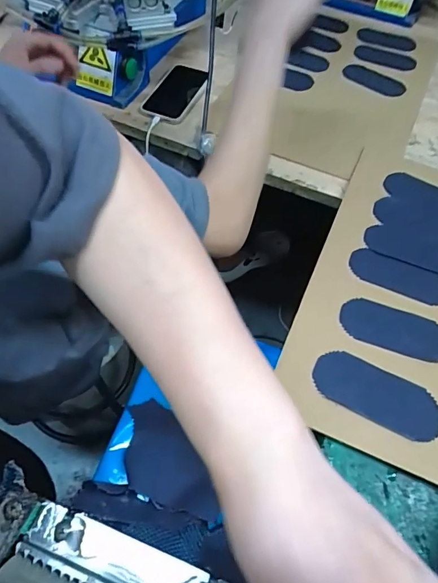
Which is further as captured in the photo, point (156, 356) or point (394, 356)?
point (394, 356)

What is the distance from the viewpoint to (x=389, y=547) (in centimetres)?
19.2

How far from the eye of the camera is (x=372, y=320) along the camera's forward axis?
0.497 metres

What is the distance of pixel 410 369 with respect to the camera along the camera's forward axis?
0.453 metres

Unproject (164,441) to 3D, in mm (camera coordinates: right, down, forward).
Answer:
(-61, 168, 465)

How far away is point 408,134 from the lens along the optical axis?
745 millimetres

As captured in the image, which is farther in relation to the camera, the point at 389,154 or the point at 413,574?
the point at 389,154

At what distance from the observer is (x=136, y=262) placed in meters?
0.216

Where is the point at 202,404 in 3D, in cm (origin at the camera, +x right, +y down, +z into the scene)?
(-0.9, 5.9, 21.5)

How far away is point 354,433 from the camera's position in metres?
0.400

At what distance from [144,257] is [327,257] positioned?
378mm

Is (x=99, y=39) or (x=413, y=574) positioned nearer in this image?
(x=413, y=574)

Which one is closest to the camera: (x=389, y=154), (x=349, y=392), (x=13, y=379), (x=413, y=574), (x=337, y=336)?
(x=413, y=574)

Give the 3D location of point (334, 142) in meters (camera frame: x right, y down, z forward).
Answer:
(0.199, -0.256, 0.714)

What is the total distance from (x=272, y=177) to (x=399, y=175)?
0.689 ft

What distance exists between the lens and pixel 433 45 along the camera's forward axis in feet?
2.875

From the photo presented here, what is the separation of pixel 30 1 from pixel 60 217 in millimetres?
671

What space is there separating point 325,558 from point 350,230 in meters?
0.474

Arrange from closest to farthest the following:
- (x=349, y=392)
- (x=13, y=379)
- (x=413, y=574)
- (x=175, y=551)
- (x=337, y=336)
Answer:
(x=413, y=574)
(x=175, y=551)
(x=349, y=392)
(x=337, y=336)
(x=13, y=379)

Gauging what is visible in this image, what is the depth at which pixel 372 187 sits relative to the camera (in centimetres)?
64.9

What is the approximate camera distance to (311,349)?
1.504 ft

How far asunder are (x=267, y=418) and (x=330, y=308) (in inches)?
12.22

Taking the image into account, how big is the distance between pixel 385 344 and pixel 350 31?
31.10 inches
